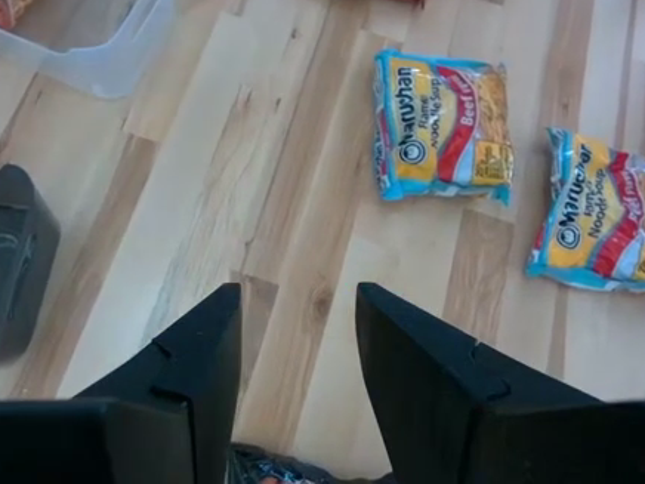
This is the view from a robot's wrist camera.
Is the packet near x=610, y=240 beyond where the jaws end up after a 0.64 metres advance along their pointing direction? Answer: nope
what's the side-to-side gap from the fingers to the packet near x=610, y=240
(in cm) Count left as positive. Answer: -27.5
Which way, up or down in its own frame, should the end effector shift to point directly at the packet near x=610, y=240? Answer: down
